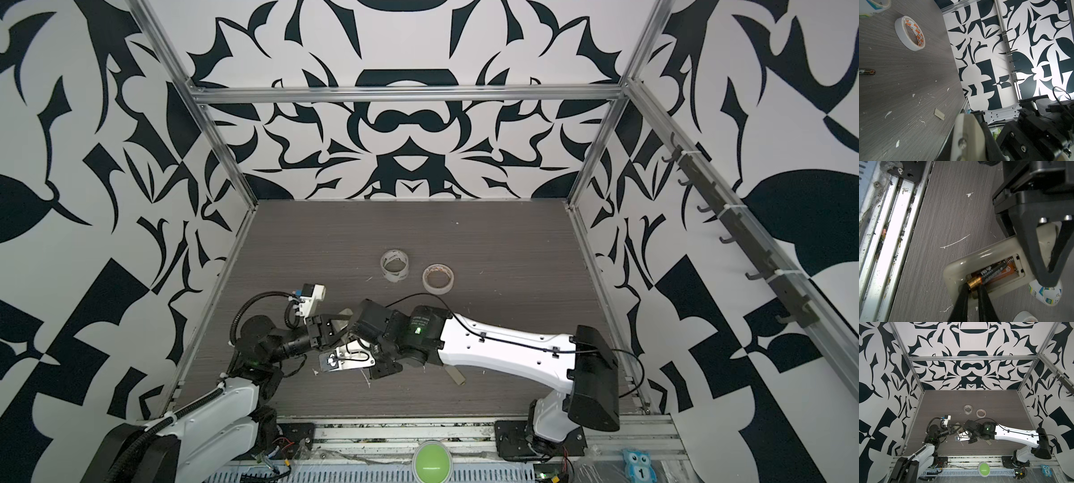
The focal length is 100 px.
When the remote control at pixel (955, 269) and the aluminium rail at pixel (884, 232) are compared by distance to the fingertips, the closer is the remote control.
